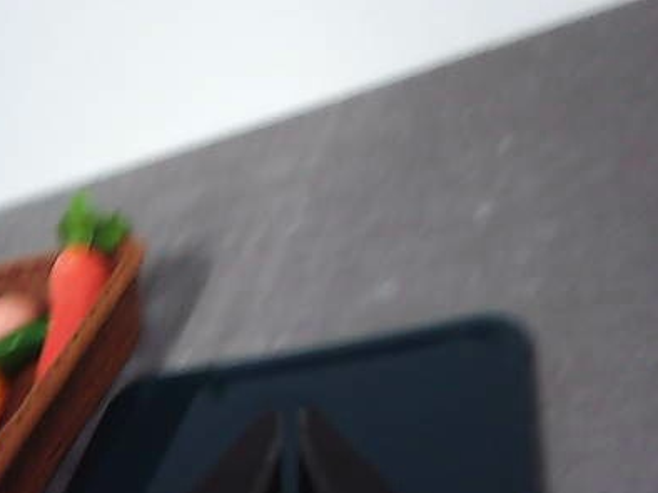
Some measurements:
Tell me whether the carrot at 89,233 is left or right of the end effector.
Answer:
Left, I think.
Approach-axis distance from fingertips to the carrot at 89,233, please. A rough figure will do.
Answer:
Close to 40 centimeters.
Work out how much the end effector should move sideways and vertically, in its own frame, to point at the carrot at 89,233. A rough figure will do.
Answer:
Go 14 centimeters to the left and 11 centimeters down.
